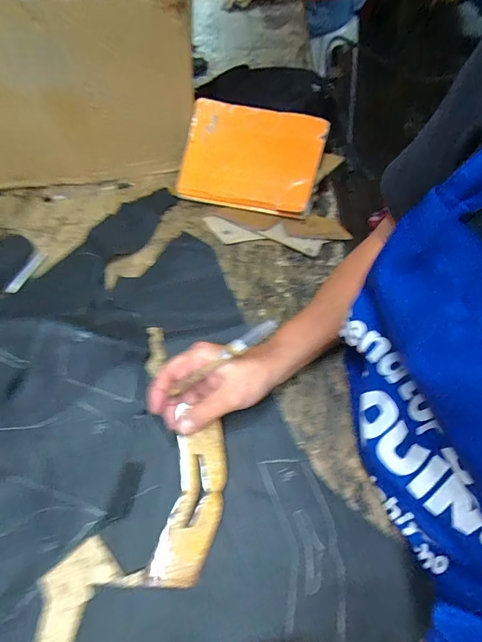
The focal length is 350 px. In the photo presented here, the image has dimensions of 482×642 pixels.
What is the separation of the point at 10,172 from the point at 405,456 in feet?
2.105

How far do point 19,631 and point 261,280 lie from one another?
395 millimetres

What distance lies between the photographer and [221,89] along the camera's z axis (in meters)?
0.644

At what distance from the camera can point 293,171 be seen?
1.623 feet

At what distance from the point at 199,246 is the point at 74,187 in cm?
25.3

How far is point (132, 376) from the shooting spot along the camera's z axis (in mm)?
370

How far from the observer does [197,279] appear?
1.512 feet

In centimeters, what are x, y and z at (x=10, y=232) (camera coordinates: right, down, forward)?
(-34.2, -13.2, 52.1)

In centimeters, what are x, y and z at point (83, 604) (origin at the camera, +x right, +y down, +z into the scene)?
(-12.3, 22.2, 27.5)

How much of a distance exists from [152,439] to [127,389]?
0.060 meters

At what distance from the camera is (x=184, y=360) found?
1.040ft

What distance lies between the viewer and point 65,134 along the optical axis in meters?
0.497

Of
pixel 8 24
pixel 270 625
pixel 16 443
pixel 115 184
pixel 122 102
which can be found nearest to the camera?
pixel 270 625

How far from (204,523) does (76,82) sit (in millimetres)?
524

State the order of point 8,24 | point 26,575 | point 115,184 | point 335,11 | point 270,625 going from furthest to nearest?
point 335,11, point 115,184, point 8,24, point 26,575, point 270,625

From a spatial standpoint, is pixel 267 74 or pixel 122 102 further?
pixel 267 74

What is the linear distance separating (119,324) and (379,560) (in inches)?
13.48

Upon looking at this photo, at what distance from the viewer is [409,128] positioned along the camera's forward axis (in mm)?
1594

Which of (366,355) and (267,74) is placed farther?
(267,74)

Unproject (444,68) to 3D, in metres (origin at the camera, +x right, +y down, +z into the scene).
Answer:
(0.897, -1.112, 1.543)

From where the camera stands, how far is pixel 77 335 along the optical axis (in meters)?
0.347

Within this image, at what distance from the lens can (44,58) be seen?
0.417 m

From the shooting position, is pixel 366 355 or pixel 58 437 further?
pixel 58 437
